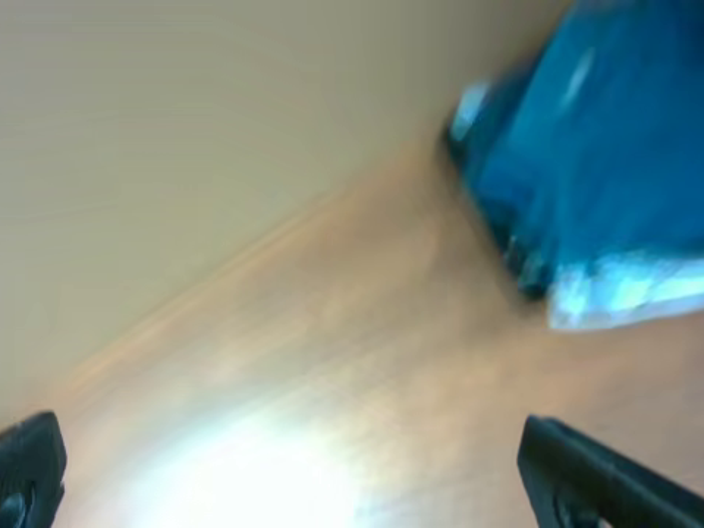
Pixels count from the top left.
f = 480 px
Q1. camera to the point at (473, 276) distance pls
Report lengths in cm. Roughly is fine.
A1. 55 cm

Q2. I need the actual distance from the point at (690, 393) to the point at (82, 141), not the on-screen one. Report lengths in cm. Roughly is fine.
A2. 60 cm

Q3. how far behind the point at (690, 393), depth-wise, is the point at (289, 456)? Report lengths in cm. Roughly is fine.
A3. 13 cm

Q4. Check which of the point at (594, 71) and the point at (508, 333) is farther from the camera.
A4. the point at (508, 333)

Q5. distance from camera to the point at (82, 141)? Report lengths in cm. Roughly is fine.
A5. 46 cm

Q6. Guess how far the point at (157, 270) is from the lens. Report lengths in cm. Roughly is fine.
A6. 65 cm

